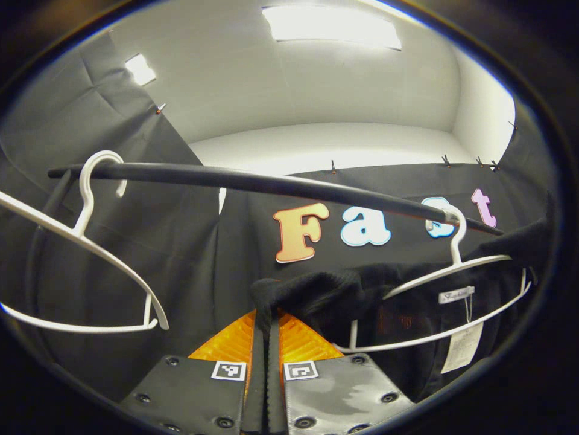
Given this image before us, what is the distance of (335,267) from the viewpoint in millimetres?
827

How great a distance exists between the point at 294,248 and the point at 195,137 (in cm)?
205.9

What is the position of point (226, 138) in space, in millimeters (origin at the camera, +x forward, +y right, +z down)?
(1975, -703, -1051)

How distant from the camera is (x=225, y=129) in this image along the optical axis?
6.518ft

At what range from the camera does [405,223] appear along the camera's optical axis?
2.770 ft

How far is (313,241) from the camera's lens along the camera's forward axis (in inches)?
36.10

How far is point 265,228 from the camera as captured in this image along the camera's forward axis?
3.307 ft

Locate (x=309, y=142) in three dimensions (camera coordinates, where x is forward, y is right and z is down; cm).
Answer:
(173.4, 20.6, -82.0)

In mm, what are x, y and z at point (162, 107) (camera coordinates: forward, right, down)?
(636, -588, -615)

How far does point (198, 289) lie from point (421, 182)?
1.33m

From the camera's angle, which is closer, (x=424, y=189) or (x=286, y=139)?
(x=424, y=189)

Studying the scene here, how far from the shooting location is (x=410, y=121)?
192.4 cm

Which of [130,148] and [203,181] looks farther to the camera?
[130,148]

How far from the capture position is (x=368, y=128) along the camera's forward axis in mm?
1791

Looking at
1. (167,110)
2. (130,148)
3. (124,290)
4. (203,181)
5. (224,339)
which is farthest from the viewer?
(167,110)

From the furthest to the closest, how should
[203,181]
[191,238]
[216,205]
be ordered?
[216,205] → [191,238] → [203,181]

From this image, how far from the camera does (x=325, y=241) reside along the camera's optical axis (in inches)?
35.47

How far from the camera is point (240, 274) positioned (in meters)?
0.90

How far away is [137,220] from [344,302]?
0.68 metres

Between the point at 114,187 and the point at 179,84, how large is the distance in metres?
1.71

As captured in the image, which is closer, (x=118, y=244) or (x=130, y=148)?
(x=118, y=244)

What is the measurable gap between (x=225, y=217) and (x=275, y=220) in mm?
314

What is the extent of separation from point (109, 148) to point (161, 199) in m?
0.34
